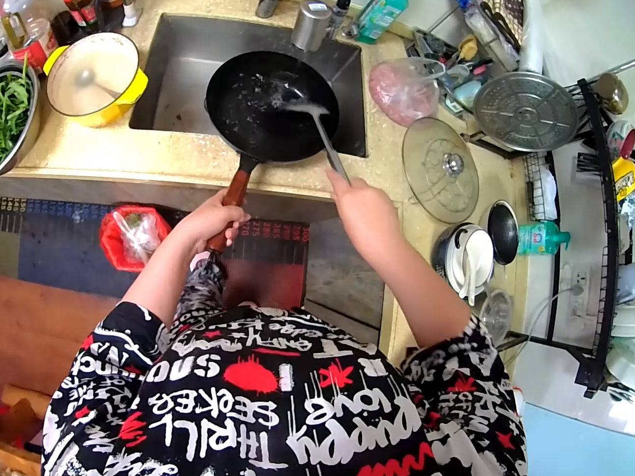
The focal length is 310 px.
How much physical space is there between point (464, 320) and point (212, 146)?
563 mm

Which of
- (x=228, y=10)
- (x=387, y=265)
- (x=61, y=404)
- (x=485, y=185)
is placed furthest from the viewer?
(x=485, y=185)

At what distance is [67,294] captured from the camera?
113.9 cm

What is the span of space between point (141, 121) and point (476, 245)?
3.186 ft

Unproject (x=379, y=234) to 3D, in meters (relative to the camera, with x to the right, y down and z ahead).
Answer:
(0.082, -0.004, 0.396)

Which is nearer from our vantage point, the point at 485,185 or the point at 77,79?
the point at 77,79

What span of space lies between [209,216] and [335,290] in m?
0.813

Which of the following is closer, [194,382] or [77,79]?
[194,382]

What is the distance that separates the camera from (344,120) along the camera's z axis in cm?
84.4

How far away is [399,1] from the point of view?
0.568m

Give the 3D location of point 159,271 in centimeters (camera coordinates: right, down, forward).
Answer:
(-21.5, 4.7, 37.5)

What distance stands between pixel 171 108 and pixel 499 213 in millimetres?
1062

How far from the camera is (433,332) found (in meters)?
0.387

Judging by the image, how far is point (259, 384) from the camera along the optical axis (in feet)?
0.862

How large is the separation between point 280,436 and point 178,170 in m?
0.527

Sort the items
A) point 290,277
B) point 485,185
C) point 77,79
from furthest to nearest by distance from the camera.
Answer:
point 290,277
point 485,185
point 77,79

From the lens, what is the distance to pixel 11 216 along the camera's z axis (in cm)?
96.6

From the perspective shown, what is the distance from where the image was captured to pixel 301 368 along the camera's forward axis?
0.297 meters

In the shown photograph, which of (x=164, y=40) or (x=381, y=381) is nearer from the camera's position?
(x=381, y=381)

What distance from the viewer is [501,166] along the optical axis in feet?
3.104

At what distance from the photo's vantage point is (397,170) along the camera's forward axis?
769 mm

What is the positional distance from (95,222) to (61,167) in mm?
855

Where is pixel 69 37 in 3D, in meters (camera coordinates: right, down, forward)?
(-0.576, -0.496, 0.427)
